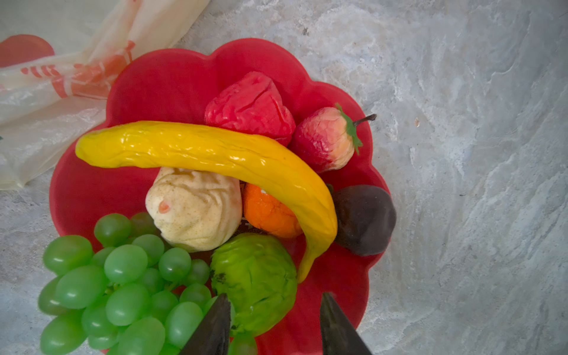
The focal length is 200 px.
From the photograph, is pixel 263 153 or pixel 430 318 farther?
pixel 430 318

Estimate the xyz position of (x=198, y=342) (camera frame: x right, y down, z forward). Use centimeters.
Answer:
(-2.5, 4.7, 6.6)

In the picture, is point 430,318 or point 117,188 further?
point 430,318

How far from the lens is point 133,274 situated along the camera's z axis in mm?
105

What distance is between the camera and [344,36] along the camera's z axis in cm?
24.7

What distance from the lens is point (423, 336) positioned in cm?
23.4

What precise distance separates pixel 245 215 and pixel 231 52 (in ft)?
0.414

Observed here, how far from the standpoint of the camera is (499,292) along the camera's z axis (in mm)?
263

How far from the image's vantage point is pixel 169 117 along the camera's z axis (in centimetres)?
16.8

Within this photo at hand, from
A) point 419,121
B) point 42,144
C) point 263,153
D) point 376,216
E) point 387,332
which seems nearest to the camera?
point 263,153

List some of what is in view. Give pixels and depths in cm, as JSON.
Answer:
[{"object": "red flower-shaped plastic dish", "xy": [172, 79], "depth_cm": 15.8}]

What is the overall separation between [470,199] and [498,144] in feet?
0.312

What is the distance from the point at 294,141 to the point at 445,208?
0.228 metres

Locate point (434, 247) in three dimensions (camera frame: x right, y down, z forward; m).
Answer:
(0.199, 0.069, 0.247)

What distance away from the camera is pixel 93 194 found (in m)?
0.142

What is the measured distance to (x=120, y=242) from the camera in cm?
12.6

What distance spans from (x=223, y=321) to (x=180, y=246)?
6.5 cm

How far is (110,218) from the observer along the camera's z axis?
12.5 cm
